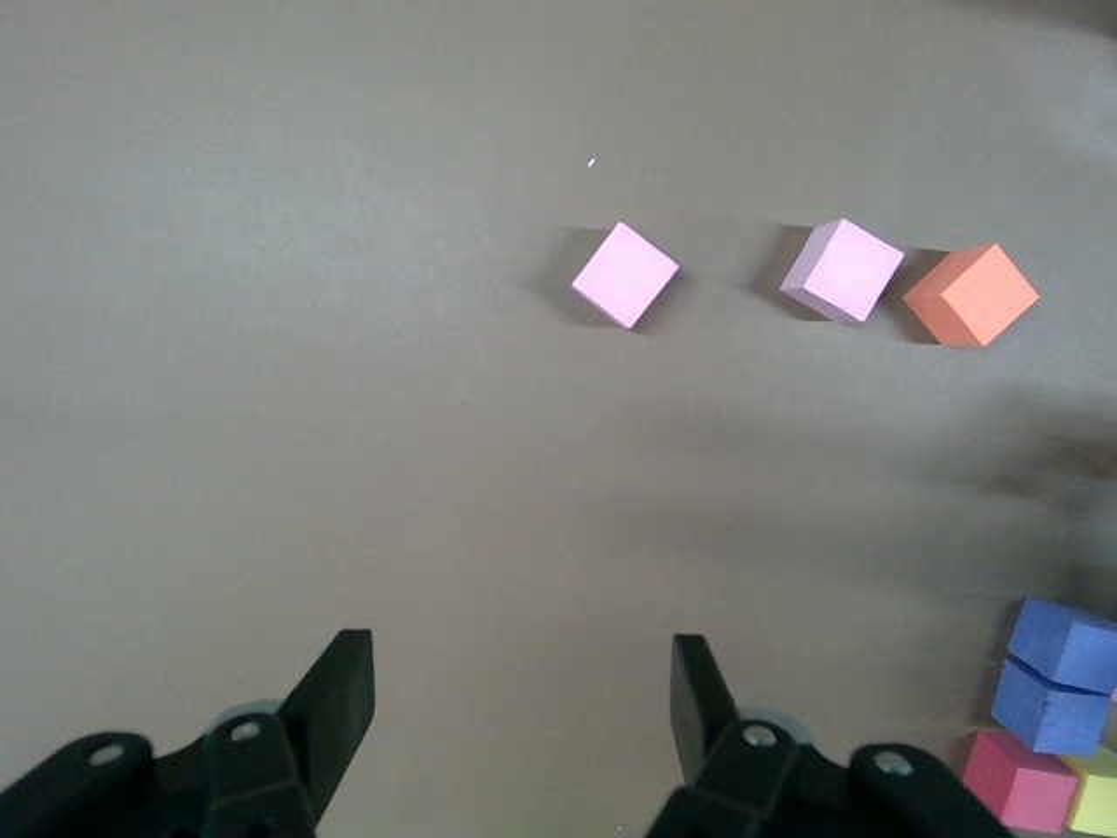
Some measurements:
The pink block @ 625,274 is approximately 0.059 meters in width.
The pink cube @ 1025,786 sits 0.623 meters from the camera.
